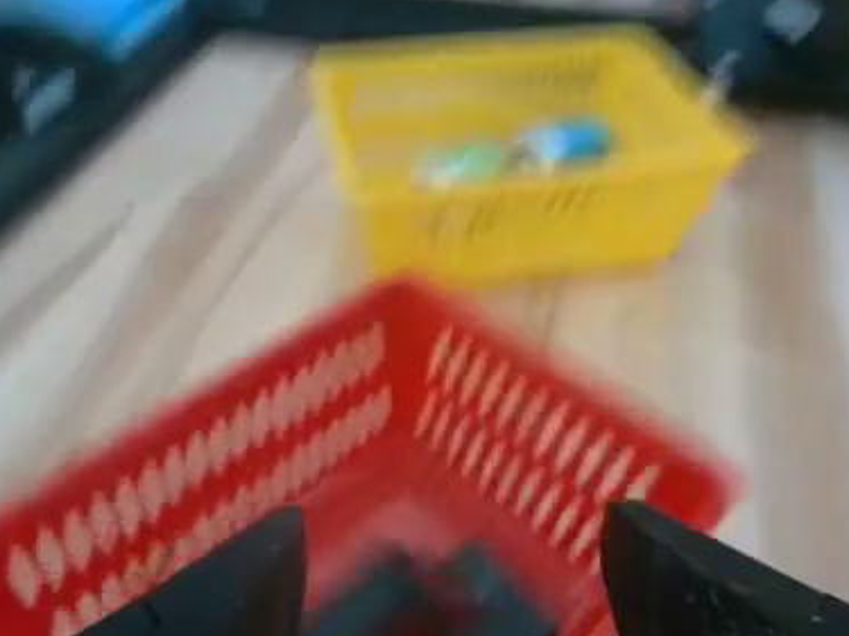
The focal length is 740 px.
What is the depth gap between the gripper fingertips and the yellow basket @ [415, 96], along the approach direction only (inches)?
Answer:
10.6 in.
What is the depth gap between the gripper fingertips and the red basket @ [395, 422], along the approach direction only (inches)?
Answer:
5.1 in.
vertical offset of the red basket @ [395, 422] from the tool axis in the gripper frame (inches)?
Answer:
1.2 in down.
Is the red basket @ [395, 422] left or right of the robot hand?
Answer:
Left.
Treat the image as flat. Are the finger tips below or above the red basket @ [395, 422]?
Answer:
Below.
